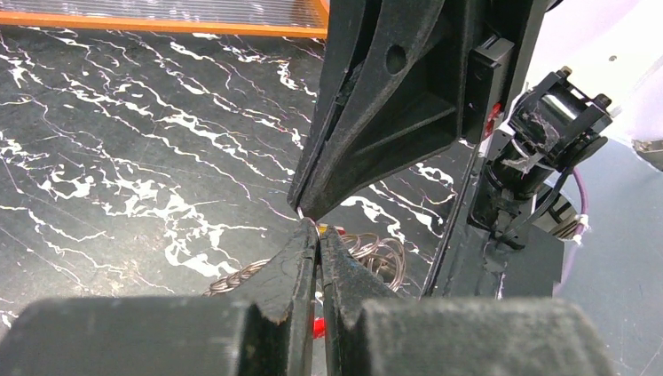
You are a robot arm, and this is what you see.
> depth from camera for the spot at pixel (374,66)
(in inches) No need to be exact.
Roughly 5 in from the viewpoint.
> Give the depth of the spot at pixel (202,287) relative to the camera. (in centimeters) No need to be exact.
Approximately 31 cm.
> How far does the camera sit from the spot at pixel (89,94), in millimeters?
About 415 mm.
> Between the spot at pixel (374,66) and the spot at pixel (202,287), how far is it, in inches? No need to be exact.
I'd say 10 in.
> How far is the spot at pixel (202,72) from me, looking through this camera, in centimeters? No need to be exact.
The depth is 49 cm.
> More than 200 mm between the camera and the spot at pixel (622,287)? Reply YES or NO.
YES.
